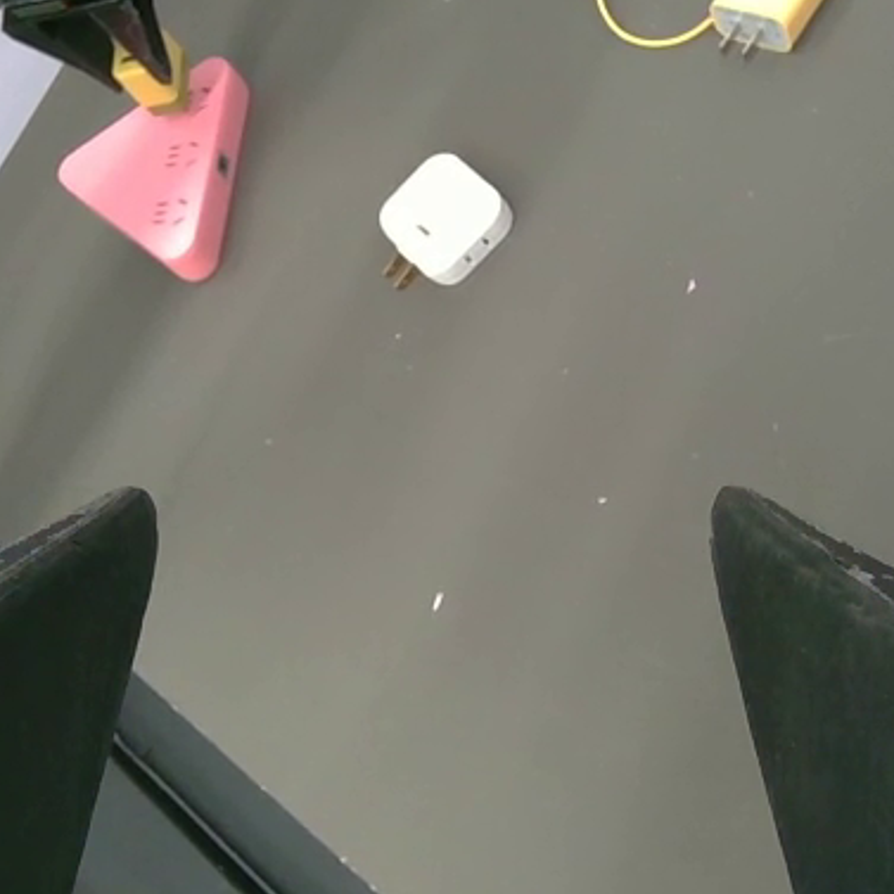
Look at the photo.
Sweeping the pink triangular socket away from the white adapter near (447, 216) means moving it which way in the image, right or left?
left

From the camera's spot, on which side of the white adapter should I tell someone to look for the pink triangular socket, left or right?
left

